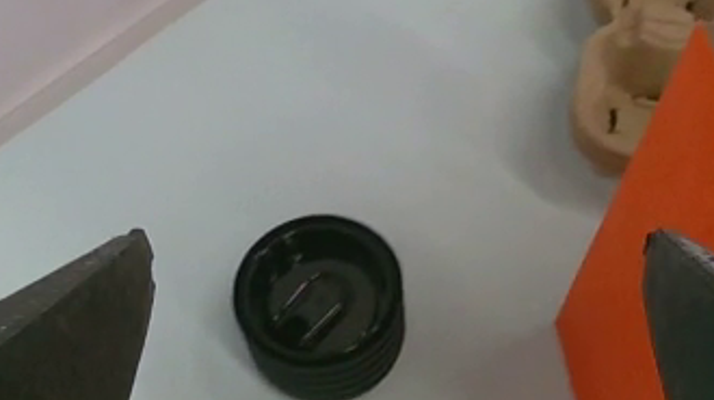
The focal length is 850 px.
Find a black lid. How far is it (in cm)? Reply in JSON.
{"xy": [316, 290], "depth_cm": 46.2}
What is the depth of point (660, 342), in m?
0.140
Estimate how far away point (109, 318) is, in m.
0.128
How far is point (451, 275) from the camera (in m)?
0.517
